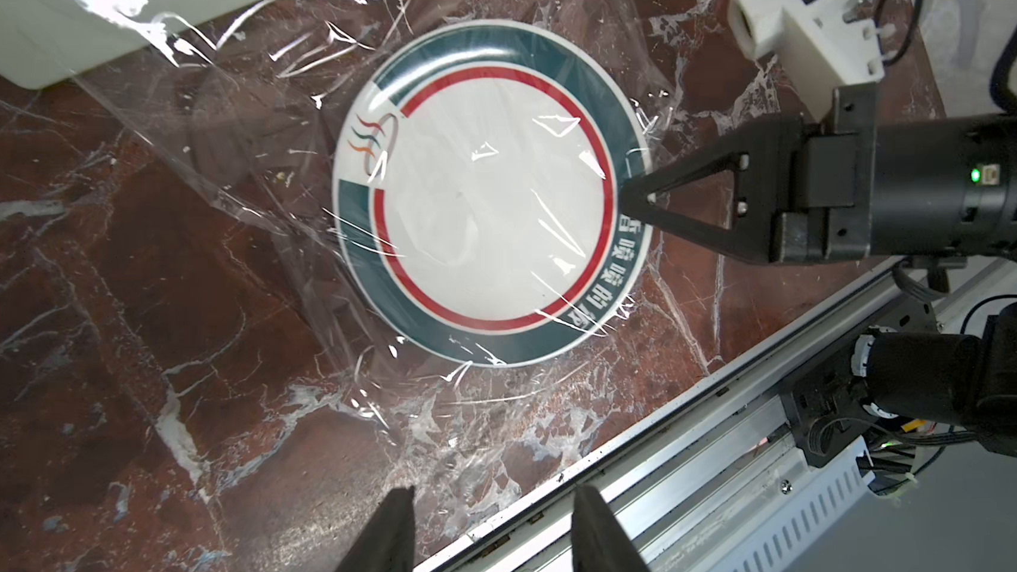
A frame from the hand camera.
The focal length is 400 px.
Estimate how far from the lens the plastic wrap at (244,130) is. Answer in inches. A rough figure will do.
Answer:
8 in
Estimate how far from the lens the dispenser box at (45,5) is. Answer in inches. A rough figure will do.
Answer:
7 in
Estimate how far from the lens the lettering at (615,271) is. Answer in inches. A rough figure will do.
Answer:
10 in
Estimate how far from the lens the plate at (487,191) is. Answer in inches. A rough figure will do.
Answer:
9 in
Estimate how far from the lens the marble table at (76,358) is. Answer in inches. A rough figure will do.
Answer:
7 in
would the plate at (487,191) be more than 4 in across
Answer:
Yep
